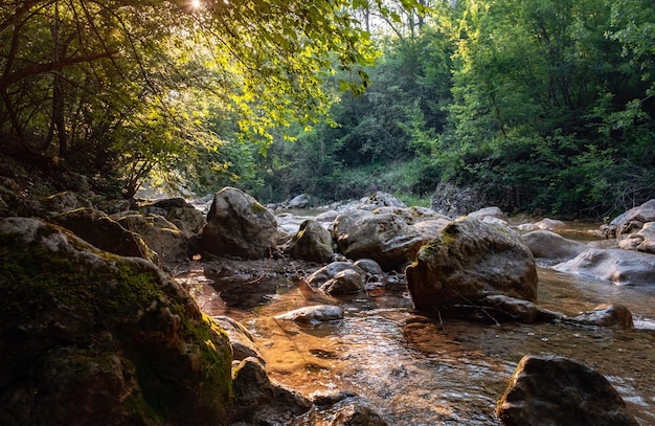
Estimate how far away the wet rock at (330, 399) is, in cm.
302.1
